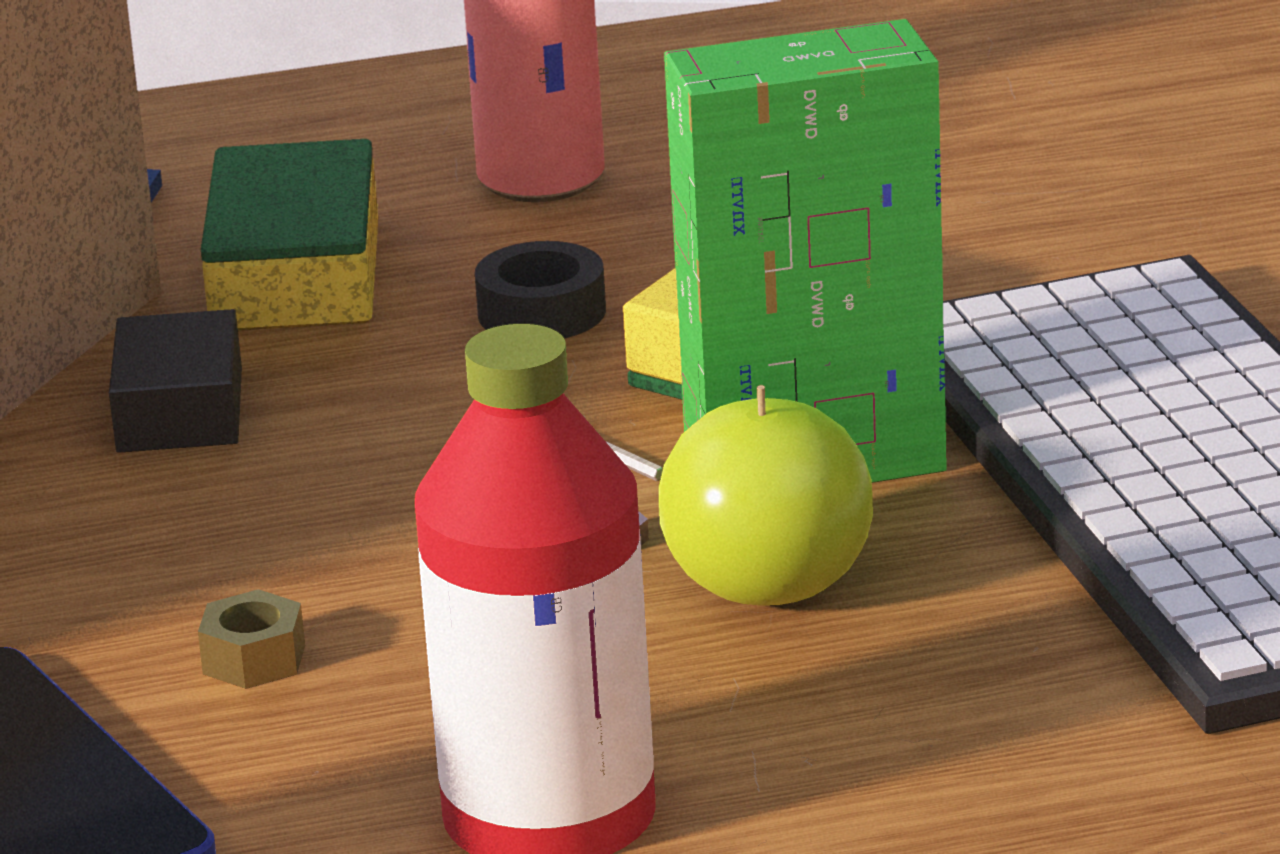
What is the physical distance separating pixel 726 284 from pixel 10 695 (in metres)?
0.28

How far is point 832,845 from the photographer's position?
51.51 inches

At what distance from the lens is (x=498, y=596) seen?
1.26 metres

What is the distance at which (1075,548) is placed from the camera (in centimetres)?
143.7

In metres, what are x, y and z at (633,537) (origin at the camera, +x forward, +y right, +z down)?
(1.277, -0.002, 0.033)

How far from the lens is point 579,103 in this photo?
1.72m

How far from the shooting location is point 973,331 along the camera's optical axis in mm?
1574

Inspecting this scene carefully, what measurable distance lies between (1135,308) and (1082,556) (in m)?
0.18

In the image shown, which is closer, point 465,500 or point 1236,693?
point 465,500

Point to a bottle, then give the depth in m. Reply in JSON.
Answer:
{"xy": [534, 615], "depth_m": 1.262}

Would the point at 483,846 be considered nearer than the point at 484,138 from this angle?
Yes

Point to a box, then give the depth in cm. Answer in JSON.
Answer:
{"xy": [176, 381], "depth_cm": 155.1}

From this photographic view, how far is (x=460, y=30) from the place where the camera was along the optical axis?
2883 millimetres

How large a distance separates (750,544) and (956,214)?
1.116 feet

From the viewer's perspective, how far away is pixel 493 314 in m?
1.63

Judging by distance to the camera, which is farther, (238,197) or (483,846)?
(238,197)

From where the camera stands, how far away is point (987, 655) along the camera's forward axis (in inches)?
55.23

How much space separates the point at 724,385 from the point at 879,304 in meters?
0.06

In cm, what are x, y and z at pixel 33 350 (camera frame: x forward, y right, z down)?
(160.2, -23.0, -2.9)
